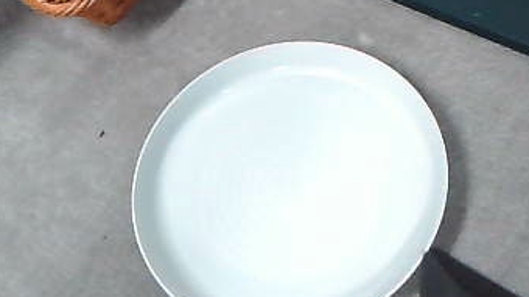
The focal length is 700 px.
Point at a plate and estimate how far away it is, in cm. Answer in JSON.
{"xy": [290, 184], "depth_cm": 41.7}
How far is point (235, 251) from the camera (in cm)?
40.7
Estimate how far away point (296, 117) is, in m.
0.438
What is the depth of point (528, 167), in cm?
37.9
